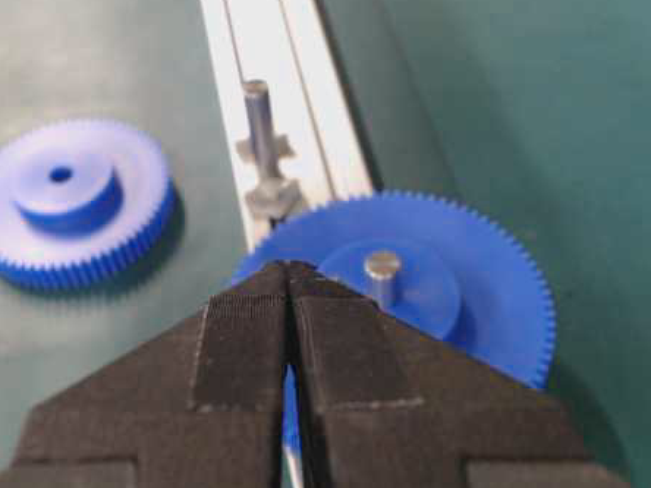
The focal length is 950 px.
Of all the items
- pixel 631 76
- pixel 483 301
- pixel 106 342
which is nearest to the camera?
pixel 483 301

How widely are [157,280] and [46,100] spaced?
0.518 ft

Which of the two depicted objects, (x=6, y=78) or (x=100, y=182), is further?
(x=6, y=78)

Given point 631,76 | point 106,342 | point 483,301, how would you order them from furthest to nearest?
point 631,76
point 106,342
point 483,301

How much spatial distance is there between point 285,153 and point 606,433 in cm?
18.9

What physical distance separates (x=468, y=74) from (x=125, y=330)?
0.229 meters

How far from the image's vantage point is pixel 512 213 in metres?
0.448

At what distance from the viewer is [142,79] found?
1.763 ft

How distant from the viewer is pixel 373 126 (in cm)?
49.4

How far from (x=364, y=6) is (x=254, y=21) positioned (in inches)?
2.74

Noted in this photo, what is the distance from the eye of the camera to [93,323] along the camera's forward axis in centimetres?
42.7

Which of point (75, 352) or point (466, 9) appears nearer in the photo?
point (75, 352)

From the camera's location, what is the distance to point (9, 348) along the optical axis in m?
0.422

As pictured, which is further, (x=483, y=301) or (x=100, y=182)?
(x=100, y=182)

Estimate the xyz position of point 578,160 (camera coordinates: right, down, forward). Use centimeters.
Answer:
(12.1, -4.0, 46.6)

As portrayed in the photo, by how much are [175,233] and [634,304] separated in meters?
0.210

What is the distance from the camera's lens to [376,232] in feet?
1.254

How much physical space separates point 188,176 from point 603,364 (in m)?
0.220

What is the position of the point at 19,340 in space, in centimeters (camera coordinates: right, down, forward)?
(-13.8, 4.4, 42.4)

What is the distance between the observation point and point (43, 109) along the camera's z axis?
528 millimetres

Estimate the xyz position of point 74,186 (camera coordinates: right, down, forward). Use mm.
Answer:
(-120, -27, 450)

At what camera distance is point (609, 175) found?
459 mm

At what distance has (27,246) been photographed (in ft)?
1.445
